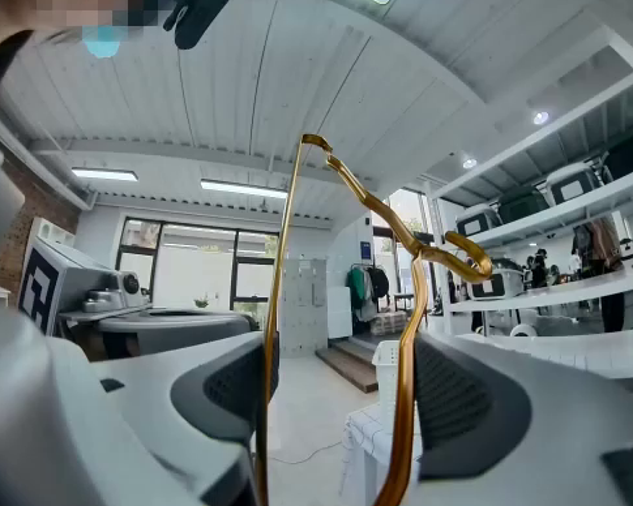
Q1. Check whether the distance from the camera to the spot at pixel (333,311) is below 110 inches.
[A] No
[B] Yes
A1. A

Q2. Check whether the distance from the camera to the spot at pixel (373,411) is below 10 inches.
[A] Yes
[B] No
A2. B

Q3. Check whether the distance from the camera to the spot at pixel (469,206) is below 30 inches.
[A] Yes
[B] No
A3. B

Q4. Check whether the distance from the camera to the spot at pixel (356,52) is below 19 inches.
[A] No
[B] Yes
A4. A

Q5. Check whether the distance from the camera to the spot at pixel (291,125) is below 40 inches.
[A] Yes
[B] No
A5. B

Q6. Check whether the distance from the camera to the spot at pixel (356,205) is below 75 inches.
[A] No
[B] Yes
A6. A

